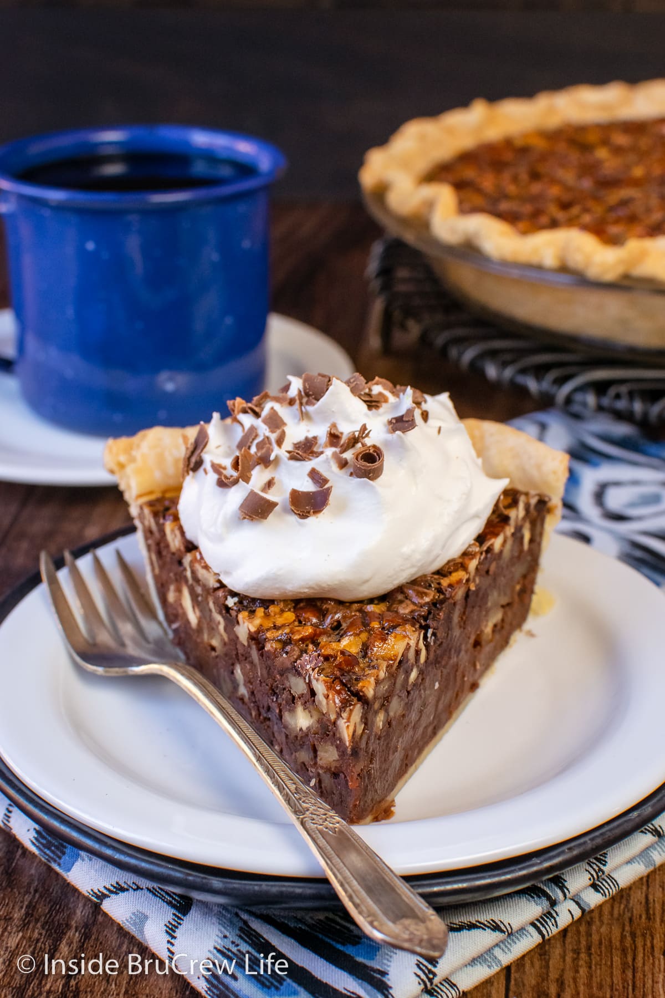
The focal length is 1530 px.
What's the biggest dimension of the whipped cream dollop? Give it in centimeters.
7.5
Give me the range from the camera to the whipped cream dollop. Give it in centimeters.
35.1
How much is the distance from the silver fork seen at (300, 803) to the whipped cream dollop seen at (334, 488)? Give it in centimeters.
7.5
